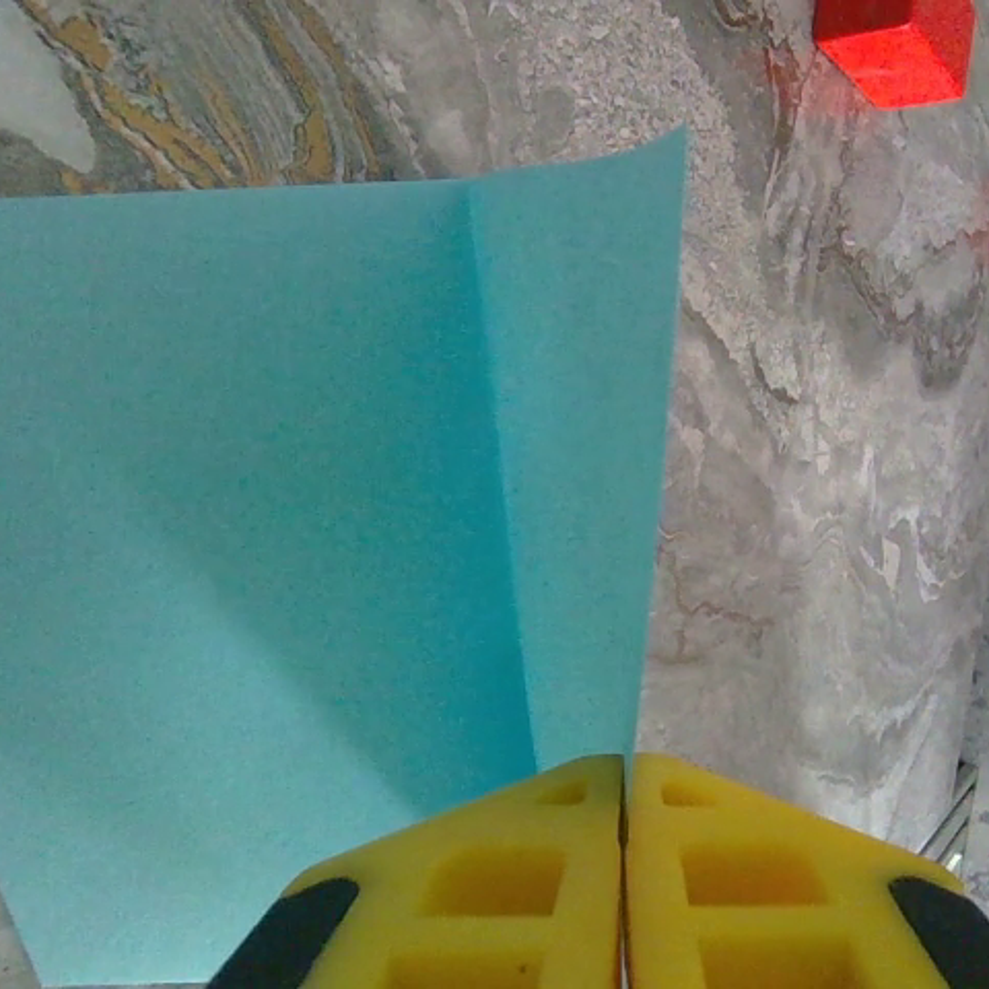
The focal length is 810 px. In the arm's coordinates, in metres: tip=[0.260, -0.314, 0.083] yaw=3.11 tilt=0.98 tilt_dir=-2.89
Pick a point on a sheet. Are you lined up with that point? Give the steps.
Sheet: pixel (293, 518)
Where the gripper would land if lowered vertically: (306, 671)
Gap right in the picture ~ 0.000 m
Gap up in the picture ~ 0.025 m
Picture right, in the arm's axes = (cos(yaw), sin(yaw)) = (cos(3.11), sin(3.11)) = (-1.000, 0.032)
Picture up, in the arm's axes = (-sin(yaw), cos(yaw)) = (-0.032, -1.000)
Move = gap right * picture right + gap up * picture up = 0.000 * (-1.000, 0.032) + 0.025 * (-0.032, -1.000) = (-0.001, -0.025) m
New position = tip + move = (0.260, -0.314) + (-0.001, -0.025) = (0.259, -0.339) m
Distance to move = sqrt((-0.001)**2 + (-0.025)**2) = 0.025 m
Lined up (within 0.02 m)? 0.025 >= 0.02, so no
